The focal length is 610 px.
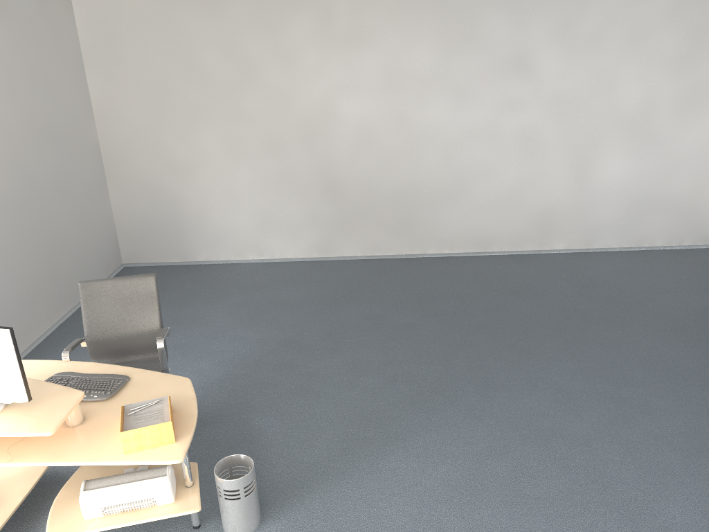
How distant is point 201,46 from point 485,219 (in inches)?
142

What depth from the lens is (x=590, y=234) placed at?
6.98 meters

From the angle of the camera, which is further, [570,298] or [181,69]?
[181,69]

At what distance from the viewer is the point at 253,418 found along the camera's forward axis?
4.25 metres

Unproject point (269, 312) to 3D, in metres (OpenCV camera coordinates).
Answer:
(-0.81, 0.45, 5.89)

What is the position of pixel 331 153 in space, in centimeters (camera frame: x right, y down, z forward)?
(-25, -124, 678)

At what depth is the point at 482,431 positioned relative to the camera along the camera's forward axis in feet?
13.1

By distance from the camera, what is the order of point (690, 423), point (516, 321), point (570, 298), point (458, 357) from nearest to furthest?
point (690, 423) → point (458, 357) → point (516, 321) → point (570, 298)

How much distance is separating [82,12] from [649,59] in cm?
588

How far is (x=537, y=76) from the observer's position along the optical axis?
641cm

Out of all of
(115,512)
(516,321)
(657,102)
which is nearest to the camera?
(115,512)

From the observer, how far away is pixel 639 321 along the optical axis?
5.34 meters

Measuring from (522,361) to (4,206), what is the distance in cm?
442

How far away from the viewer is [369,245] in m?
7.14

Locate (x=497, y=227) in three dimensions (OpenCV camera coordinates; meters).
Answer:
(1.63, -0.44, 7.00)

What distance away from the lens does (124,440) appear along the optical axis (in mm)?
2745

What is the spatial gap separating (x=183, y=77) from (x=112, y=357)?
3.63 metres

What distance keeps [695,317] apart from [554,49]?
9.78 feet

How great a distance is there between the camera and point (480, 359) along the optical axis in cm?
486

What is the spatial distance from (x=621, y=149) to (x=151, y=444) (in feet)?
19.0

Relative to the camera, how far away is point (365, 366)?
4.85 m

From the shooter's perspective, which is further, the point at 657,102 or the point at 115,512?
the point at 657,102

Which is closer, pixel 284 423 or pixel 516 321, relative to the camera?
pixel 284 423
